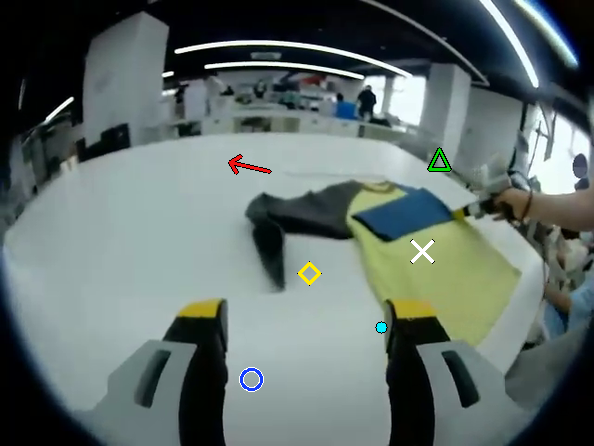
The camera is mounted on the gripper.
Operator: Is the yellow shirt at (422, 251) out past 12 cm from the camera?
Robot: yes
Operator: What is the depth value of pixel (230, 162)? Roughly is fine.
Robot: approx. 56 cm
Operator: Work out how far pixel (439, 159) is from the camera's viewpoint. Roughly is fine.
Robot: approx. 331 cm
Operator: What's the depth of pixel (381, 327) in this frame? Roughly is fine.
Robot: approx. 18 cm
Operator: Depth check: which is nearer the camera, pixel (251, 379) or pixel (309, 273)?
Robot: pixel (251, 379)
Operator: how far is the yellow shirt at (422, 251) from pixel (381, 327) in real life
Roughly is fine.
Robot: approx. 17 cm
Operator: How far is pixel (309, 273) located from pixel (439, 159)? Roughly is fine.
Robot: approx. 437 cm
